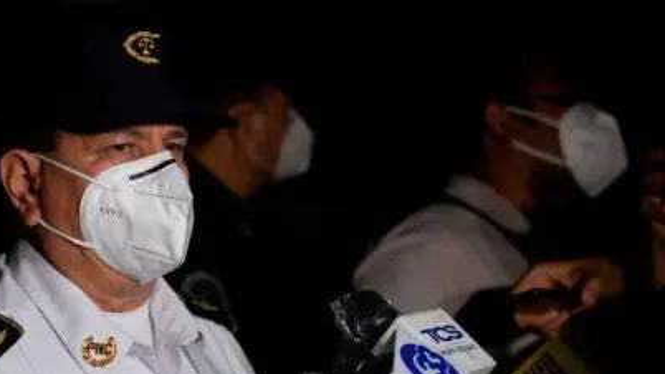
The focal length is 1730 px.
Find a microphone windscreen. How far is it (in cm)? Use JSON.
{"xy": [363, 316], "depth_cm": 126.8}
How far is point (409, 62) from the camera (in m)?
1.932
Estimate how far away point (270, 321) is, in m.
1.748
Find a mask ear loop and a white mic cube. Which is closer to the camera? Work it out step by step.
Mask ear loop: at (55, 229), depth ≈ 140.3 cm
White mic cube: at (444, 353), depth ≈ 121.6 cm
Compare the depths: 121.6 < 140.3
Closer to the camera: white mic cube
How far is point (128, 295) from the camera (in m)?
1.425
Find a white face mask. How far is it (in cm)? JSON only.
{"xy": [136, 215], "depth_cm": 140.2}
